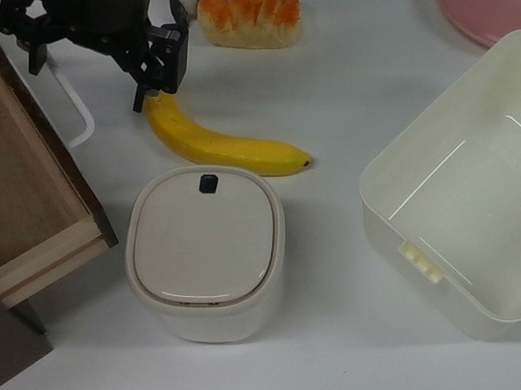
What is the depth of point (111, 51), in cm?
68.3
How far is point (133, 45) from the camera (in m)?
0.685
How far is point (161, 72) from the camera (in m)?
0.701
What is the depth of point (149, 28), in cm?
68.4
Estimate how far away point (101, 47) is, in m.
0.682
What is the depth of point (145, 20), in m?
0.679
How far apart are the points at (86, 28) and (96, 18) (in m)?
0.014
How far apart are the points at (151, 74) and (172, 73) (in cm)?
3.1
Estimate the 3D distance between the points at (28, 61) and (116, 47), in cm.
10.6
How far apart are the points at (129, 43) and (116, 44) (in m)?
0.010
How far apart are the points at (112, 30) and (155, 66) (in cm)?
8.5
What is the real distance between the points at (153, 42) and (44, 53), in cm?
12.3
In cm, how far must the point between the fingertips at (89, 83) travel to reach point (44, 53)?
4.5
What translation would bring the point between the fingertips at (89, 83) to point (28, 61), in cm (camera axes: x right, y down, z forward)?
-4.7, -1.8, -1.8
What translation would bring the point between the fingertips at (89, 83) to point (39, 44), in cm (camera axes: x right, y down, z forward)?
-2.7, -3.0, -4.9
